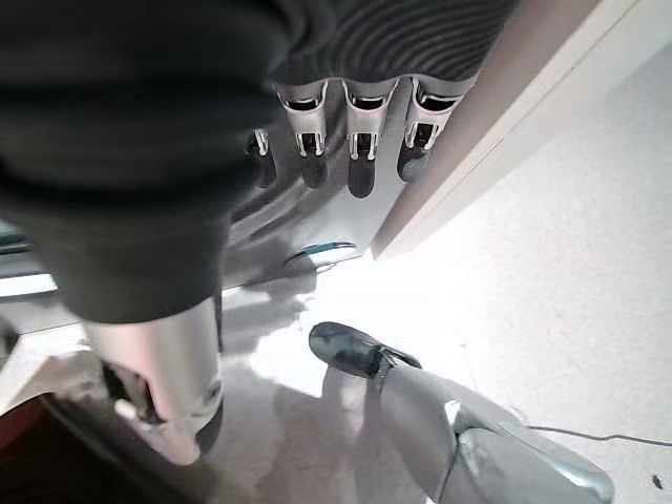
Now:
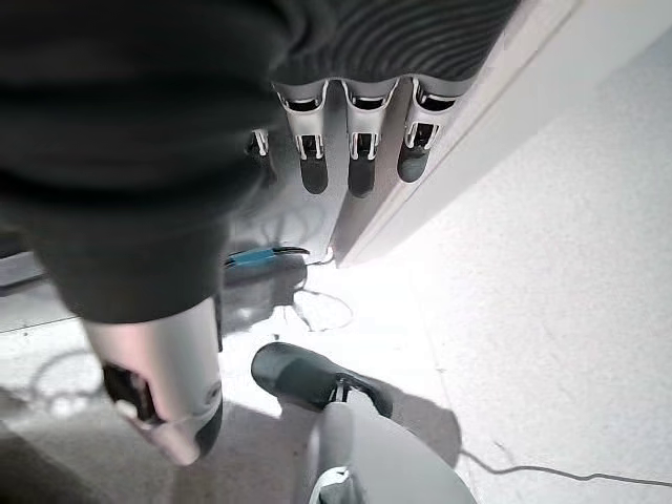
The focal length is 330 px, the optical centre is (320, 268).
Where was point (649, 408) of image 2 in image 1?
[651, 380]
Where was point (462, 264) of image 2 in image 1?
[481, 256]
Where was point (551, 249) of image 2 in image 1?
[561, 242]
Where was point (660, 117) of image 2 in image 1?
[664, 120]
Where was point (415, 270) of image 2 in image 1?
[440, 261]
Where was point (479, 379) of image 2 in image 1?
[497, 353]
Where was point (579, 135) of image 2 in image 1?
[586, 141]
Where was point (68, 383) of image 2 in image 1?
hidden
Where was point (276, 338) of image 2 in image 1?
[325, 319]
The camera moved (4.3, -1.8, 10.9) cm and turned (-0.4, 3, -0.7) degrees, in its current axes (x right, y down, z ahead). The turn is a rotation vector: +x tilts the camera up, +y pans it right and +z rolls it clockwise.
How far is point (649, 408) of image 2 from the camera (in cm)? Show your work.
Match in image 1: (651, 380)
Lens distortion: small
Without the rotation = (651, 380) rotated by (0.4, -3, 0.7) degrees = (616, 376)
Parallax in x = 616 - 649 = -33 px
Pixels from centre = 616 - 320 = 296 px
Depth = (focal length * move right - pixels from centre * move ahead) / parallax = (330 * 4.3 - 296 * 10.9) / (-33) = (1419 - 3226.4) / (-33) = -1807.4 / (-33) = 54.8 cm
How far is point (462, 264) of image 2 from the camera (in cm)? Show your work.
Match in image 1: (481, 256)
Lens distortion: small
Without the rotation = (481, 256) rotated by (0.4, -3, 0.7) degrees = (460, 256)
Parallax in y = 256 - 264 = -8 px, too small to triangulate
Estimated depth ~ 56.3 cm
